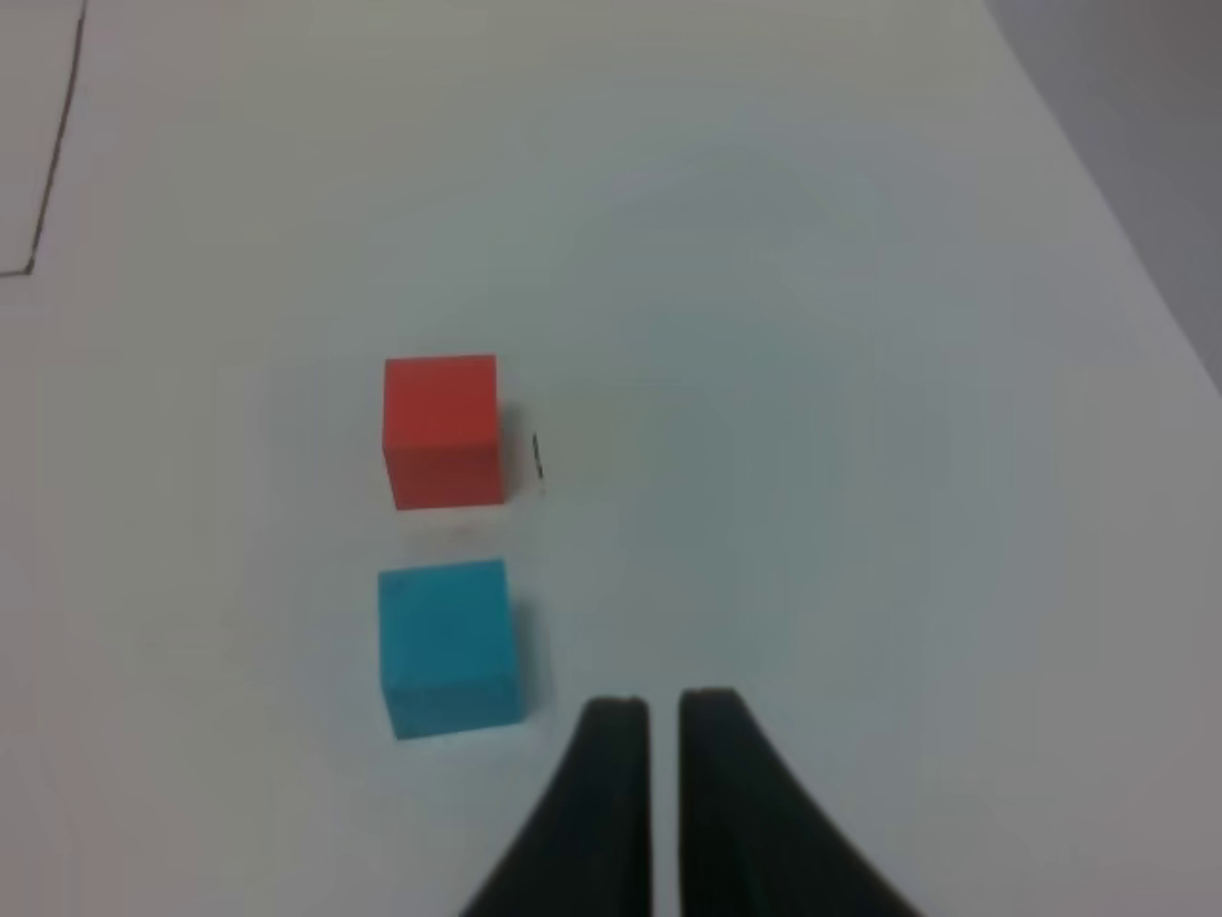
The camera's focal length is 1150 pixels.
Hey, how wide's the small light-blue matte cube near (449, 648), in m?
The true width of the small light-blue matte cube near (449, 648) is 0.041 metres.
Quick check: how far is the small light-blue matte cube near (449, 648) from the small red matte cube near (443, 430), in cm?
The distance from the small light-blue matte cube near (449, 648) to the small red matte cube near (443, 430) is 8.1 centimetres.
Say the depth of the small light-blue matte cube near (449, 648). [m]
The camera sees the small light-blue matte cube near (449, 648) at a depth of 0.346 metres.
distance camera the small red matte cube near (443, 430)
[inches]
The distance from the camera to the small red matte cube near (443, 430) is 15.4 inches.
